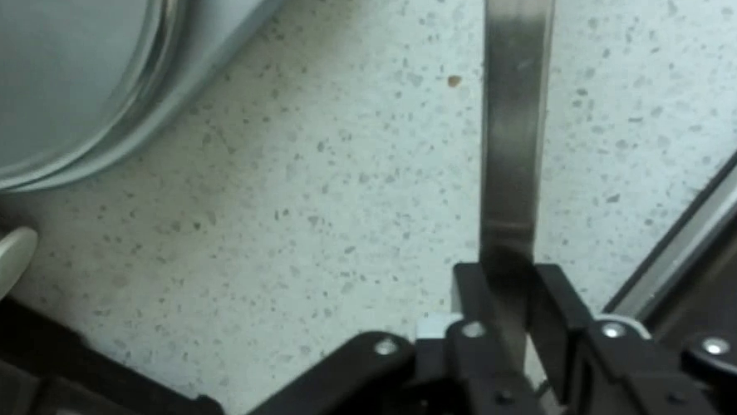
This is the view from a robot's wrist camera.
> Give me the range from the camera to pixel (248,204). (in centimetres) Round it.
22 cm
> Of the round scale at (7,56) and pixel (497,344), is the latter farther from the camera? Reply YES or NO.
NO
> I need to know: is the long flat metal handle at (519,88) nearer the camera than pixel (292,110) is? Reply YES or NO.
YES
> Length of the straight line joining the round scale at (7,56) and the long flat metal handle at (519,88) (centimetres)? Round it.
14 cm
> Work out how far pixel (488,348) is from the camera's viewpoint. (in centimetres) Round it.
12 cm
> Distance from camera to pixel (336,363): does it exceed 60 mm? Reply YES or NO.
YES
